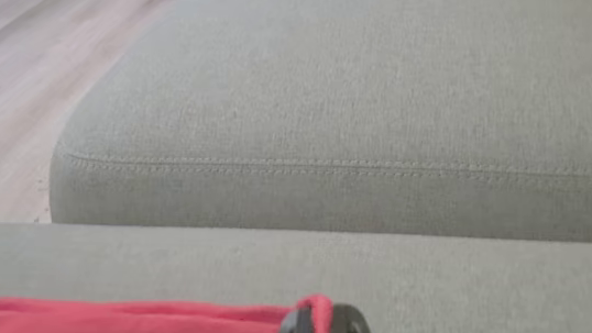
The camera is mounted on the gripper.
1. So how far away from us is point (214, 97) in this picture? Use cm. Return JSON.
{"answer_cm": 47.3}
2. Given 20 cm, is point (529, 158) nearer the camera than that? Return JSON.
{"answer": false}
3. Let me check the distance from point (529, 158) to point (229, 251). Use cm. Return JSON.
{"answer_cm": 22.4}
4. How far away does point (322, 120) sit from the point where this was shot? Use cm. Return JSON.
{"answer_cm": 43.3}
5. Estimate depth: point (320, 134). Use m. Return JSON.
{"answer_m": 0.426}
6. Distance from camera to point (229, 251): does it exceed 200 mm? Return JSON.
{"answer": true}
